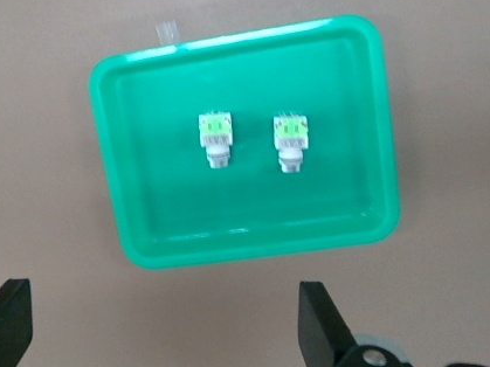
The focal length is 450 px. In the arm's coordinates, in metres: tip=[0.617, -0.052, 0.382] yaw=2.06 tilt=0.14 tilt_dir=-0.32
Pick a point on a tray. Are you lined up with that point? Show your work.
Tray: at (168, 208)
Spot straight below the gripper: (219, 114)
Gap right in the image ≈ -0.065 m
Gap up in the image ≈ -0.123 m
Image right, in the arm's axes = (cos(yaw), sin(yaw)) = (cos(2.06), sin(2.06)) = (-0.470, 0.883)
Image up, in the arm's axes = (-sin(yaw), cos(yaw)) = (-0.883, -0.470)
Move = gap right × image right + gap up × image up = -0.065 × (-0.470, 0.883) + (-0.123) × (-0.883, -0.470) = (0.139, 0.000) m
Goal = tip + move = (0.617, -0.052) + (0.139, 0.000) = (0.756, -0.052) m
Distance to move = √(0.139² + 0.000²) = 0.139 m
Lined up (within 0.02 m)? 0.139 ≥ 0.02, so no
